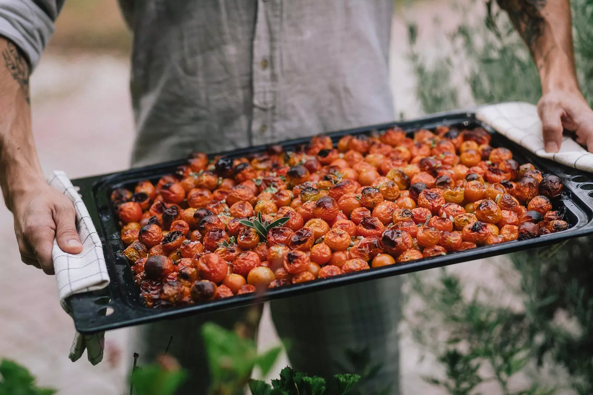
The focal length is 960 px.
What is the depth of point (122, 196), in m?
0.918
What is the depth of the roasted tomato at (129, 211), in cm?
88.9
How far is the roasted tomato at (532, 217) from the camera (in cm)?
82.4
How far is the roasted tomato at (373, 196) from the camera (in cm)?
86.3
